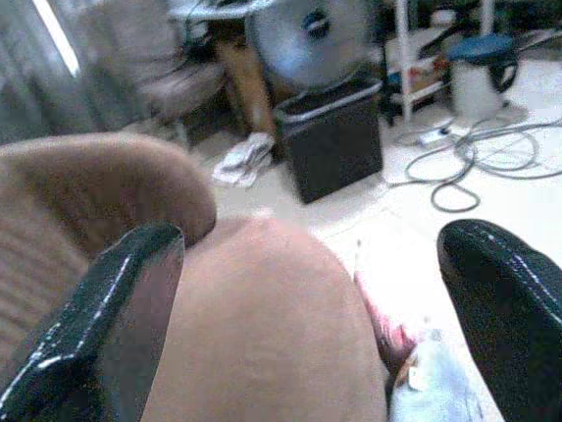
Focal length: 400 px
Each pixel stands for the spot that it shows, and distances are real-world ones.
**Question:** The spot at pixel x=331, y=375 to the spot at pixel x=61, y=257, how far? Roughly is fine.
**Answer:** ~52 centimeters

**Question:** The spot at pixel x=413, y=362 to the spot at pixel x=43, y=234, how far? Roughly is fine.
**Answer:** ~64 centimeters

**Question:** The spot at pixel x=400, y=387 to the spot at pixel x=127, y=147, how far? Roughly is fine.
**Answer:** ~65 centimeters

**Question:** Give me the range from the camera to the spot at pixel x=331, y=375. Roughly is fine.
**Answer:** ~53 centimeters

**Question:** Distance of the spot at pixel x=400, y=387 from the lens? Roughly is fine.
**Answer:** ~53 centimeters

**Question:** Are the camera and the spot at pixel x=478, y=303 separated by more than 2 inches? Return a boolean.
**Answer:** True

